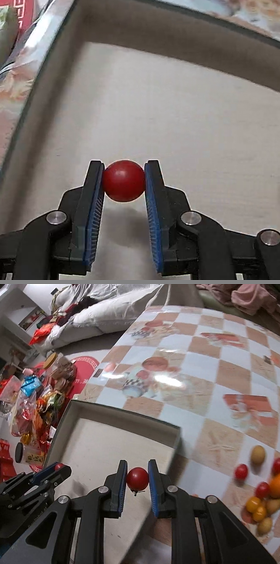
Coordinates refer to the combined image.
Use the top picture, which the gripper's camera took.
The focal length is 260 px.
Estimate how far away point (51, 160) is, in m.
0.159
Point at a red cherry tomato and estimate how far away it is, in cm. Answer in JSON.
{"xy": [123, 185], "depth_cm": 11.1}
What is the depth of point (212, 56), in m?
0.192
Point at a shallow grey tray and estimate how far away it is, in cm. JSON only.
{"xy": [190, 104], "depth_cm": 17.7}
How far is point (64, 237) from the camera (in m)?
0.075
